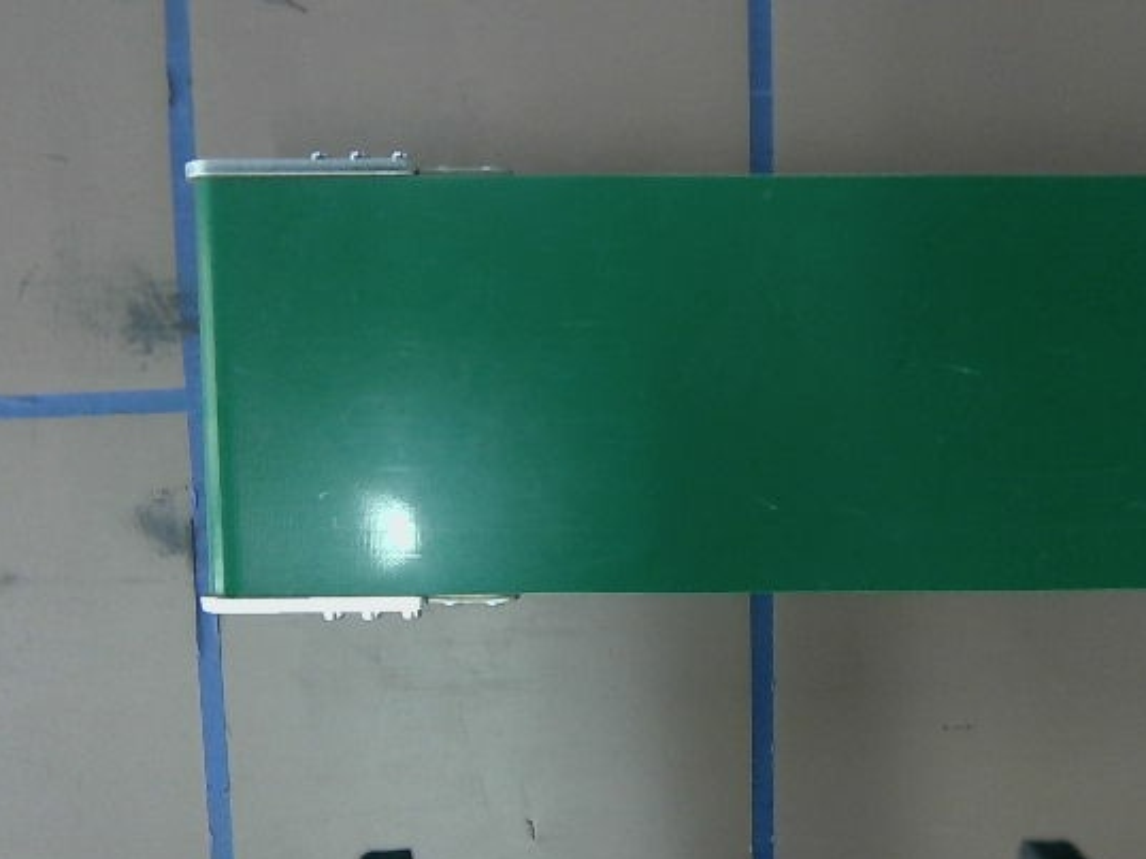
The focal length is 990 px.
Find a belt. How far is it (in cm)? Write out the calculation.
Position in the image: (757, 384)
Opposite edges: (749, 177), (749, 591)
Size in the image = 591 - 177 = 414 px
Real size ≈ 14.7 cm
Distance from the camera = focal length · real size / size in the image = 990 · 14.7 / 414 = 35.2 cm
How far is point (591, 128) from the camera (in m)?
0.415
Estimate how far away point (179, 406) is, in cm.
42.2
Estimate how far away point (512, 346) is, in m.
0.353
